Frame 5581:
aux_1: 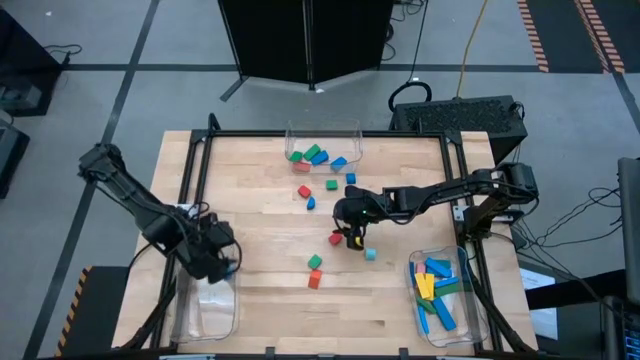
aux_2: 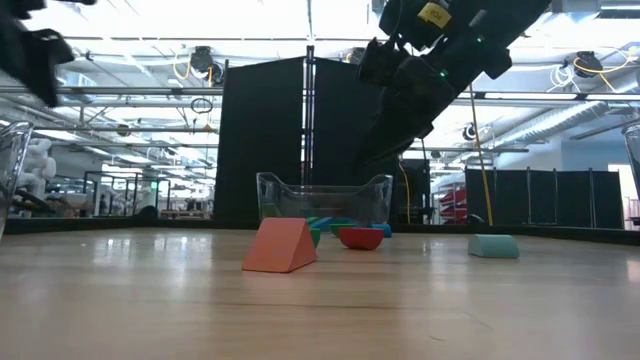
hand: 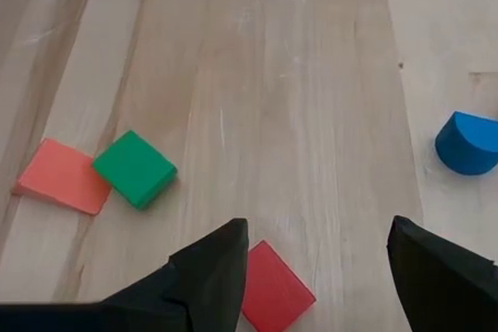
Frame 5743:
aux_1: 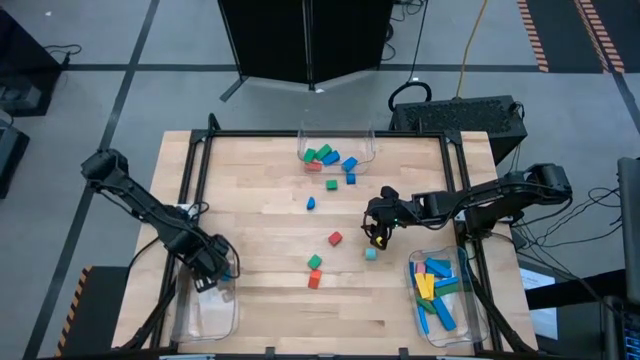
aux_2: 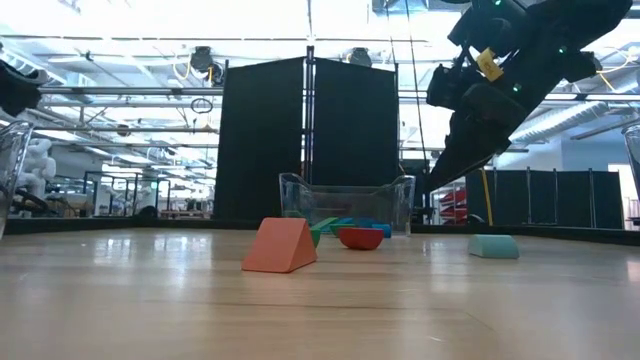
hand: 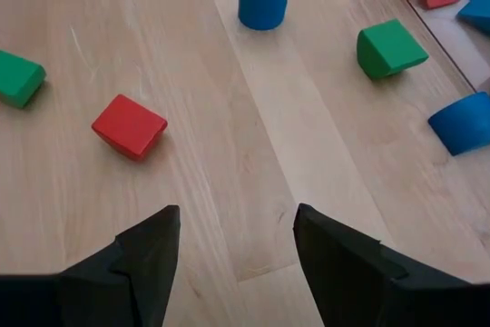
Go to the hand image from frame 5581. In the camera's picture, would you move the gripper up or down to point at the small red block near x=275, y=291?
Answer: Down.
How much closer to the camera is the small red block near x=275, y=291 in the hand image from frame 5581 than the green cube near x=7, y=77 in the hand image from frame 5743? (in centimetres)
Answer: 3.1 centimeters.
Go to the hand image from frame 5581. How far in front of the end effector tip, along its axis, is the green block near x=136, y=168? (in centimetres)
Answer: 8.8 centimeters.
